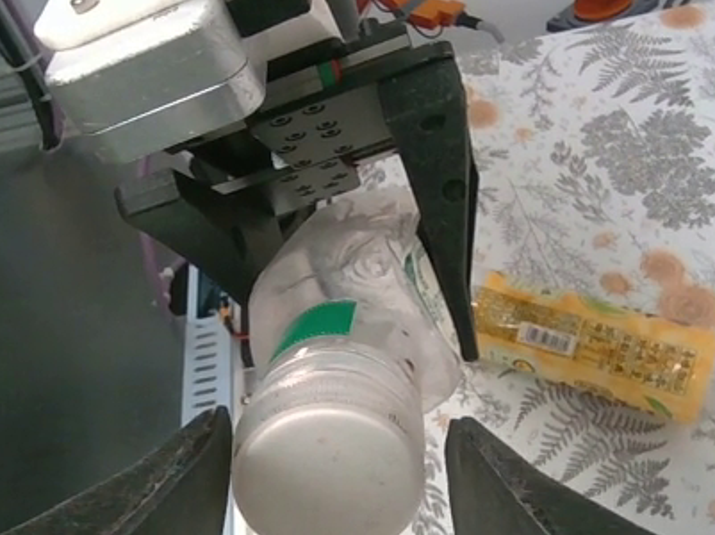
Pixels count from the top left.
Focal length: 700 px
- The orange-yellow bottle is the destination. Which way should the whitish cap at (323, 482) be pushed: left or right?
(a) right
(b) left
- (a)
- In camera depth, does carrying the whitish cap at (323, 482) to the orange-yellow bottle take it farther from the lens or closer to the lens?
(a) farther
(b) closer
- (a)
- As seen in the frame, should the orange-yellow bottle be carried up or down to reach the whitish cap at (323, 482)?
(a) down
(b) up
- (a)
